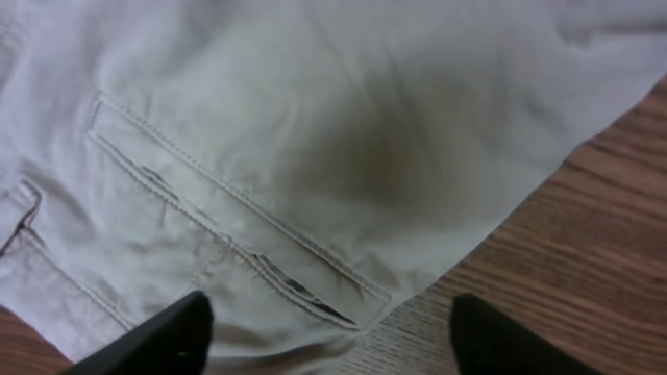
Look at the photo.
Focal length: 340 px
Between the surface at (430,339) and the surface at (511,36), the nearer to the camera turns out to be the surface at (511,36).
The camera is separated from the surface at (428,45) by 0.135 m.
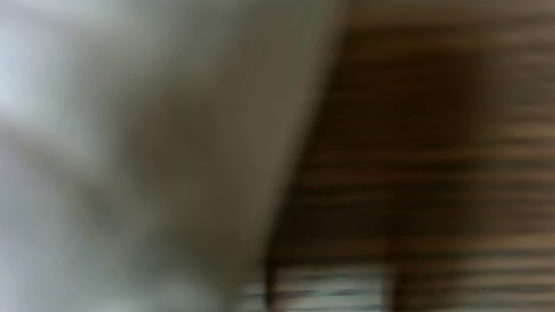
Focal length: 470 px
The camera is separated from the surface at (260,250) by 0.097 m.
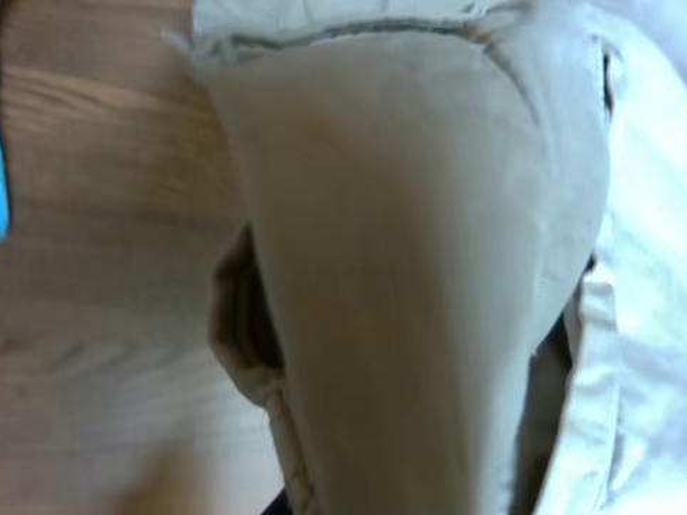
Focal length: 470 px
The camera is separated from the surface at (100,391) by 0.323 m.
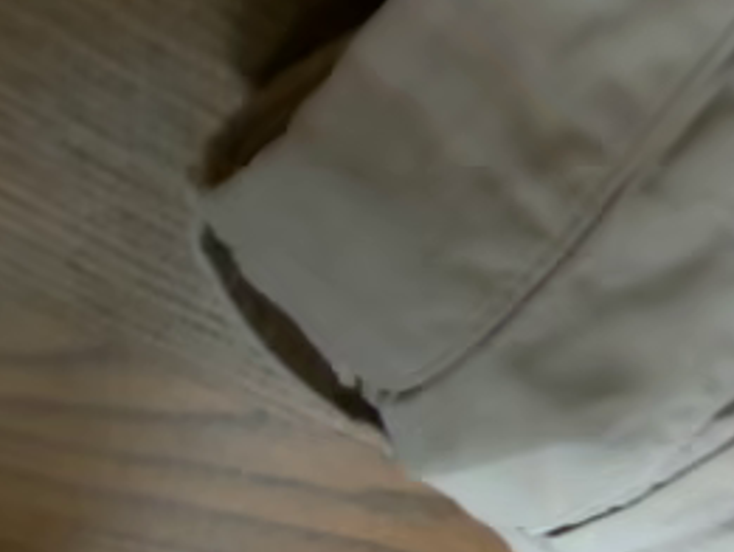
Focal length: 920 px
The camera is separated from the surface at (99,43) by 0.149 m.
